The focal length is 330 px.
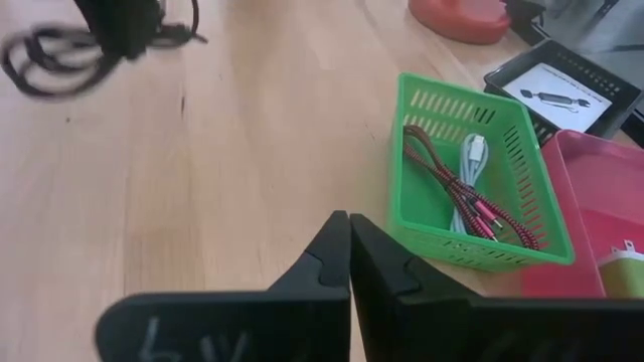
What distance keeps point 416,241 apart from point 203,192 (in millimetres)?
155

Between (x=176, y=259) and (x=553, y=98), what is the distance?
1.255ft

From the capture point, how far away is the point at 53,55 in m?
0.155

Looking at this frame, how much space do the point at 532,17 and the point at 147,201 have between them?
558mm

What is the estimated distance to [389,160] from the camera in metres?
0.292

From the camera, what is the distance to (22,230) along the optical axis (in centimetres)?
20.4

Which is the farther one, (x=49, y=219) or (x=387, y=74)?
(x=387, y=74)

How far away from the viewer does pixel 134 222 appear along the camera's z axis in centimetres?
21.9

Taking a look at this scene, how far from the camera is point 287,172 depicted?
0.265 metres

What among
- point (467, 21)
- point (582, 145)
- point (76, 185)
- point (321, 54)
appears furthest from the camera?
point (467, 21)

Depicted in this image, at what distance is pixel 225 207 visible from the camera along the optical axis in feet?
0.777

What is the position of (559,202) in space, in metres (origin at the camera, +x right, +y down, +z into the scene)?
(0.162, 0.016, 0.221)

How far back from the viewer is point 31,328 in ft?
0.571

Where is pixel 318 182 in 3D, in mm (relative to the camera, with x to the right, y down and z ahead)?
(-3, 3, 265)

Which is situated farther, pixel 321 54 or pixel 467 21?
pixel 467 21

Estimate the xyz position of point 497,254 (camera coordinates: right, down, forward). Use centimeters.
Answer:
(11.1, 4.8, 20.5)

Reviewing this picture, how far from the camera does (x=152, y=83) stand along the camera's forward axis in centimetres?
30.2

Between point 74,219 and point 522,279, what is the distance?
31.6 centimetres

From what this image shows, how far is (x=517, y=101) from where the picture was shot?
0.910ft

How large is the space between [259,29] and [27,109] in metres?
0.239

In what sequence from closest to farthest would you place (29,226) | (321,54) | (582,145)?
(29,226) < (582,145) < (321,54)

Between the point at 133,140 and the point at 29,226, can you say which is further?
the point at 133,140

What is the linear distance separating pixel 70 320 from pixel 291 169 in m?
0.168
